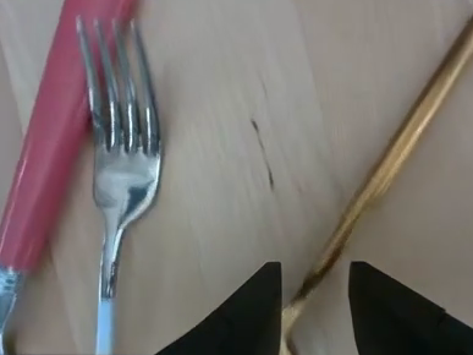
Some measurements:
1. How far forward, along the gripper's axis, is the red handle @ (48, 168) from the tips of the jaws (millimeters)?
roughly 18 millimeters
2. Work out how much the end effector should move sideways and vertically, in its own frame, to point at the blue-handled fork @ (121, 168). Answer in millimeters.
left by 58 millimeters, then up by 25 millimeters
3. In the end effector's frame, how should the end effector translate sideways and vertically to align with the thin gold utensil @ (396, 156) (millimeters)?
right by 23 millimeters, then up by 31 millimeters
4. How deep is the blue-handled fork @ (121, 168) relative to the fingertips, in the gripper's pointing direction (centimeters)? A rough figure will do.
roughly 2 centimeters
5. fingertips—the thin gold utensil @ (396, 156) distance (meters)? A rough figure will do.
roughly 0.04 meters
